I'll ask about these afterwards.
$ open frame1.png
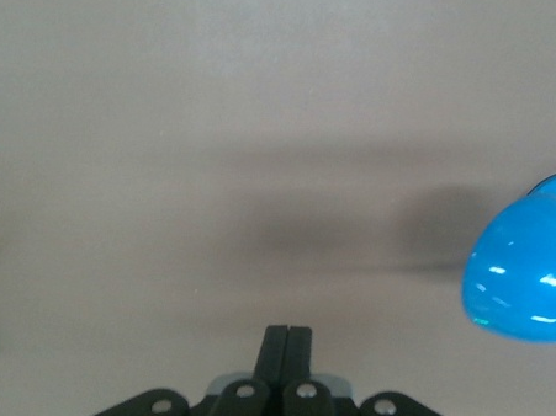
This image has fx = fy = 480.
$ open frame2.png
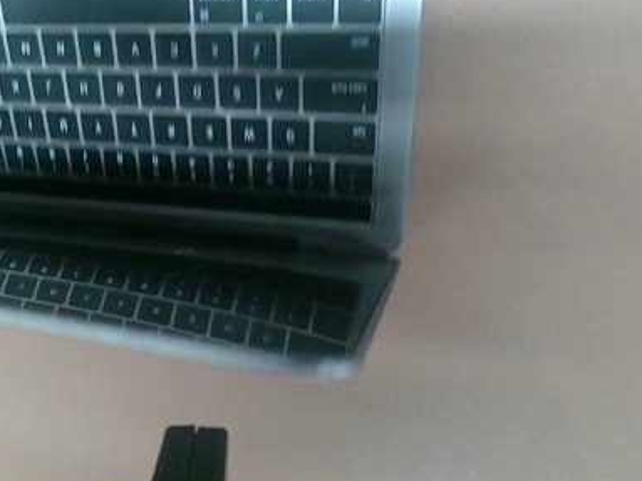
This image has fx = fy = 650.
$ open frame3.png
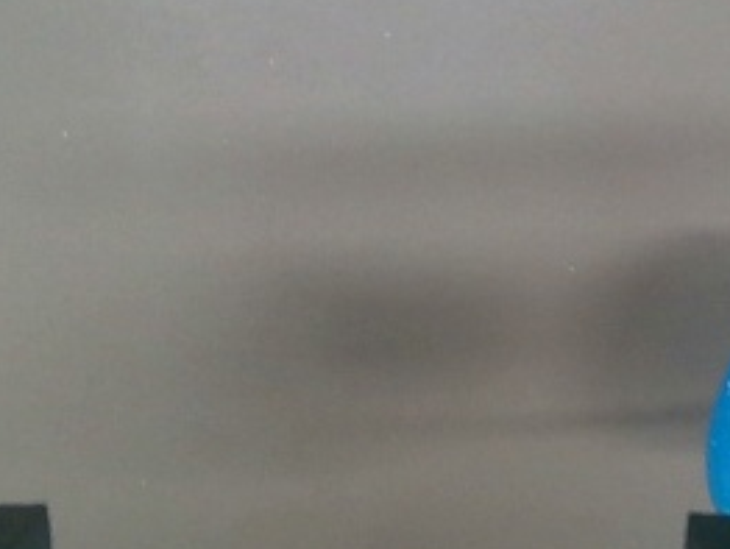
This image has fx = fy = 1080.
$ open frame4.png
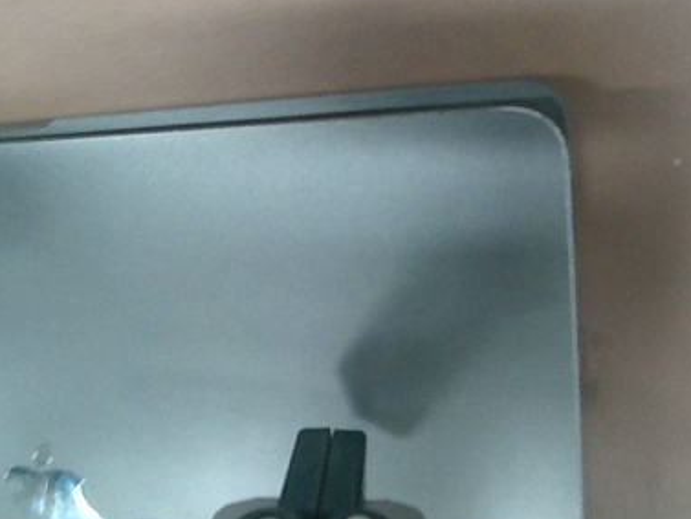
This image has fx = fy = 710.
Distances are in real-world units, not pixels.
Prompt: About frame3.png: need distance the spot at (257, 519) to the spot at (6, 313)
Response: 172 mm

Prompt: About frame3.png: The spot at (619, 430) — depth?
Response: 580 mm

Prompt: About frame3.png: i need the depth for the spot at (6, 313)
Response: 579 mm

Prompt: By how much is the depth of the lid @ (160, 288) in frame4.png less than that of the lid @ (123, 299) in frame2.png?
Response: 94 mm

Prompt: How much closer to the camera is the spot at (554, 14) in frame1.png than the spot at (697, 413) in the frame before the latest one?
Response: 115 mm

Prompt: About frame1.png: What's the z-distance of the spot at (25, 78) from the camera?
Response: 523 mm

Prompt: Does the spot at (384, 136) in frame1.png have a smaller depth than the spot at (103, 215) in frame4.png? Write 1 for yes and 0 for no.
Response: 0

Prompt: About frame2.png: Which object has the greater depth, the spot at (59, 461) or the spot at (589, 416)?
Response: the spot at (59, 461)

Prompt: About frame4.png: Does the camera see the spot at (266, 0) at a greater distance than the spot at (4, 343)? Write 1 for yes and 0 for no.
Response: 0

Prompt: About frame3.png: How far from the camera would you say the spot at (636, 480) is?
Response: 588 mm

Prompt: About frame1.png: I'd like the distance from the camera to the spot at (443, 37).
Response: 477 mm

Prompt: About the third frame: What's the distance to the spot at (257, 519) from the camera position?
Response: 605 mm

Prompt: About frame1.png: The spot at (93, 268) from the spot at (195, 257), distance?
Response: 122 mm

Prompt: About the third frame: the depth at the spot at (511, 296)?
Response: 562 mm

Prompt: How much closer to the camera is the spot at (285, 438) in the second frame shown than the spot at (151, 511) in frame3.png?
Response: 234 mm

